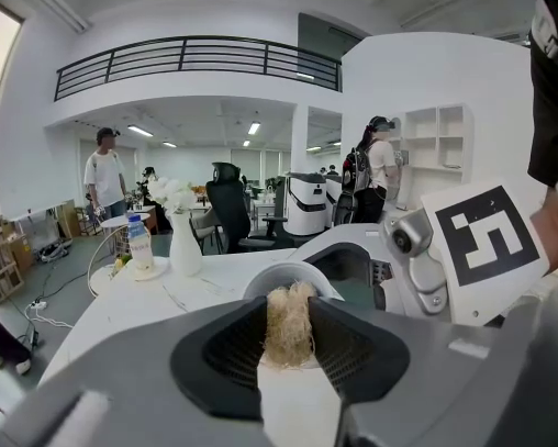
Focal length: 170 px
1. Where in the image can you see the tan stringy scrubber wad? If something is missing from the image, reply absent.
<290, 323>
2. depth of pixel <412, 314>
Roughly 9 cm from the viewpoint.
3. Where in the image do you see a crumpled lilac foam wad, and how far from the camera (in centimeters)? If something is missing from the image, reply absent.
absent
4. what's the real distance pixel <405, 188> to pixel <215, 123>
About 455 cm.
